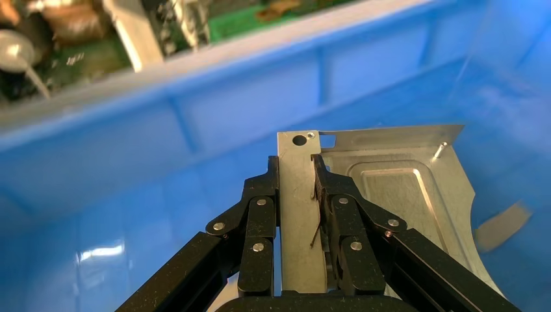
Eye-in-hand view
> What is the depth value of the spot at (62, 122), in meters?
It's roughly 0.201 m from the lens.
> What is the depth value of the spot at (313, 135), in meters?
It's roughly 0.178 m from the lens.
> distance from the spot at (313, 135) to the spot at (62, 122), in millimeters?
Approximately 179 mm.
